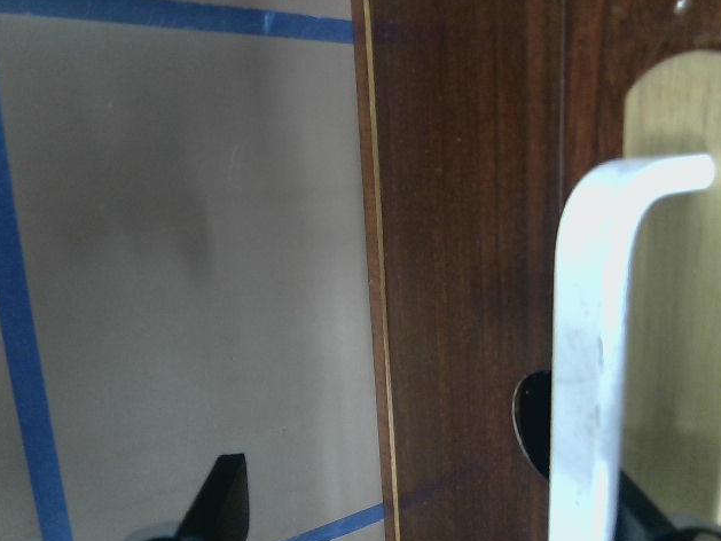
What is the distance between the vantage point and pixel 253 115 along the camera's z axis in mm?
223

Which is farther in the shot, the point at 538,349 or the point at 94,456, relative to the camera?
the point at 94,456

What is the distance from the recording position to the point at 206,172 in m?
0.217

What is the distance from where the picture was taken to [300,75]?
0.230 meters

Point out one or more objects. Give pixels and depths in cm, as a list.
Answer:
- drawer handle [585,338]: 10.8 cm

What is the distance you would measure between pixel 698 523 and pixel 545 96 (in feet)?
0.379

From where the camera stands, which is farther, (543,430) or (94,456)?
(94,456)

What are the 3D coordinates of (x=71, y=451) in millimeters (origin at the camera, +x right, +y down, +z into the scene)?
(-112, 70, 207)

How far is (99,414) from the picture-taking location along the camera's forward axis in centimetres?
21.0

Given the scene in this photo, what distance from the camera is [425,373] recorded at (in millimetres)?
228

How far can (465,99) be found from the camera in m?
0.181

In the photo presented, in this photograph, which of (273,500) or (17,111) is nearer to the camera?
(17,111)

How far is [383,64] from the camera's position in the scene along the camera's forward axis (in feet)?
0.725

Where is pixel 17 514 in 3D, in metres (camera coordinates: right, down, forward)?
(-0.130, 0.092, 0.200)

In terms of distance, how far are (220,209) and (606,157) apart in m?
0.148

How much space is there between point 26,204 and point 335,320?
13.4 centimetres

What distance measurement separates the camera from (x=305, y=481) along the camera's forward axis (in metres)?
0.260

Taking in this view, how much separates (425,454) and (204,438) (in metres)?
0.098
